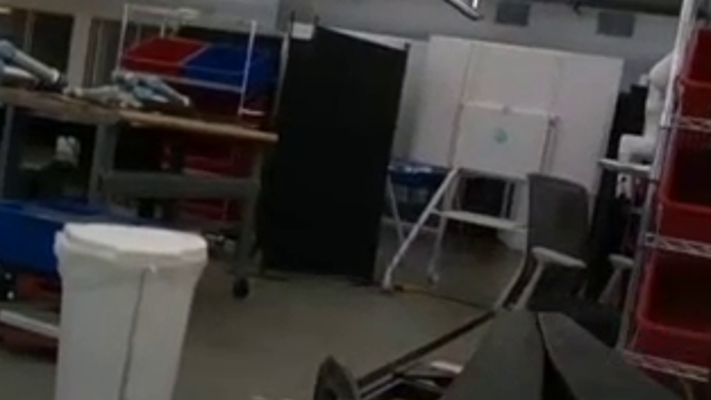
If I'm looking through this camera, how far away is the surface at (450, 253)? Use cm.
I'd say 547.9cm.
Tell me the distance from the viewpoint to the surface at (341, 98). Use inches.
Maybe 198.0in.
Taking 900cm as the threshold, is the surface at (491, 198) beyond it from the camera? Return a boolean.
false
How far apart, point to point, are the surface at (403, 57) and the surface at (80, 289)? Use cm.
Straight line: 331.1cm.
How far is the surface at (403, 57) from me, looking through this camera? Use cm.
Estimated at 524.6cm.
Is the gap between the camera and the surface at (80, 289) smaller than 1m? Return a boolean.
false
